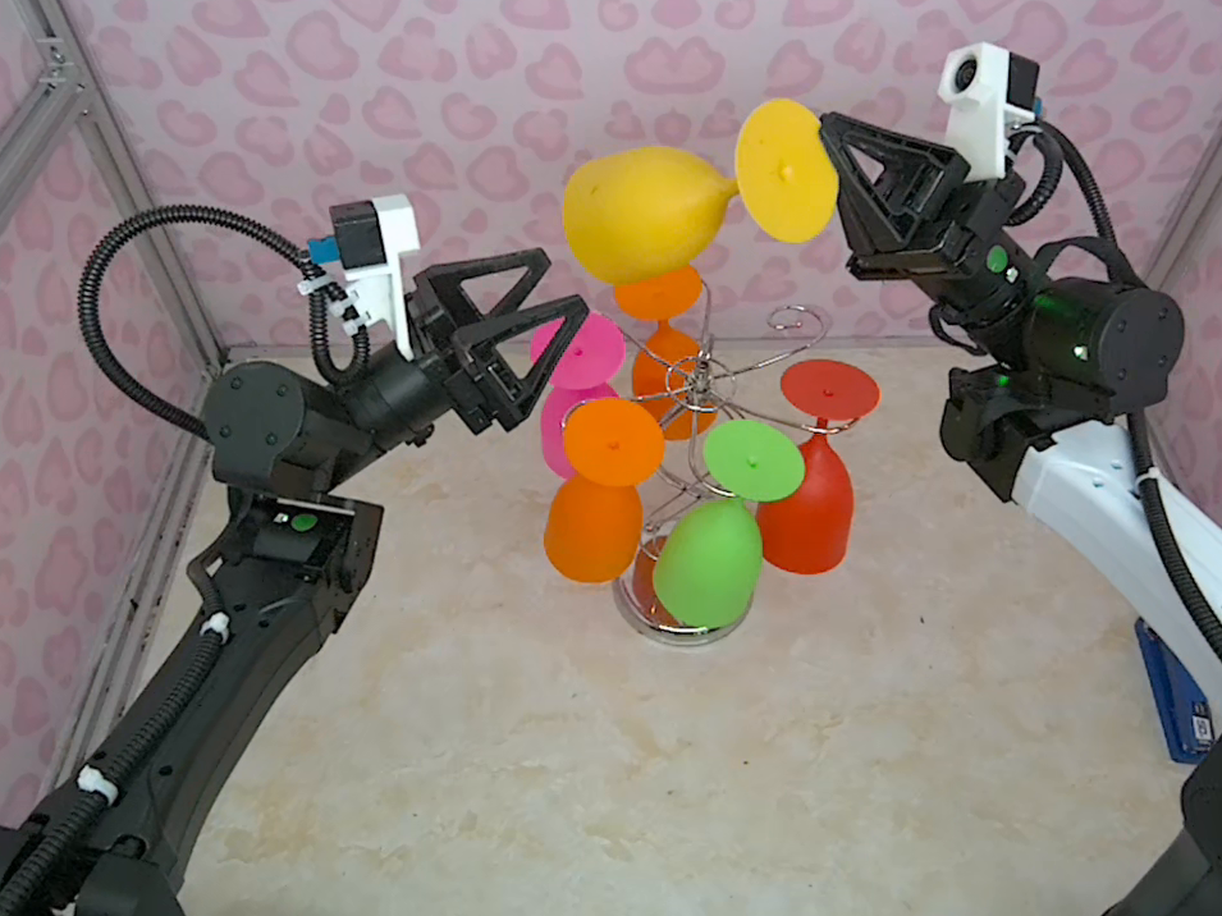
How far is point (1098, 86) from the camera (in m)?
0.993
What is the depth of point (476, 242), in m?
1.143
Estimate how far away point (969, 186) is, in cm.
53.9
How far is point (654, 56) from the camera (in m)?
0.974
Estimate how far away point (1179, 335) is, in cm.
51.4
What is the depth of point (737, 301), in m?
1.219
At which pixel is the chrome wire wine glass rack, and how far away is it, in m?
(694, 390), 0.760 m
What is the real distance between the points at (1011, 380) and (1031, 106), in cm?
16.2
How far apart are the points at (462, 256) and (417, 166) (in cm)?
12.8
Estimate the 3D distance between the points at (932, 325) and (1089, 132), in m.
0.620
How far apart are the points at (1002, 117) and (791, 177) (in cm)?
13.8
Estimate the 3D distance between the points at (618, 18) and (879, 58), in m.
0.269
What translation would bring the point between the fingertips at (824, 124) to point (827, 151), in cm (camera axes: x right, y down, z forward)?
0.2, 1.4, 0.2
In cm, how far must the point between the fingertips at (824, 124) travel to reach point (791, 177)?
3.8
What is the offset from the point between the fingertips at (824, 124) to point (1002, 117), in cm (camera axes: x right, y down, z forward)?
10.7, -1.2, 2.5
